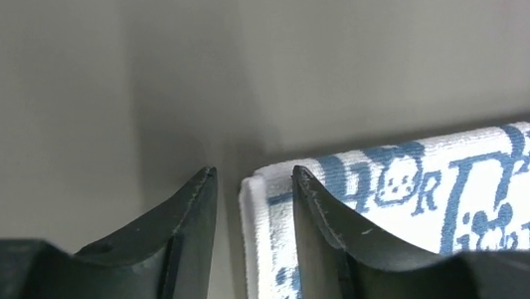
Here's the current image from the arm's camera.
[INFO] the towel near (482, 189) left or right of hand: right
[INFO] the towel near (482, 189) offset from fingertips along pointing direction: 24 millimetres
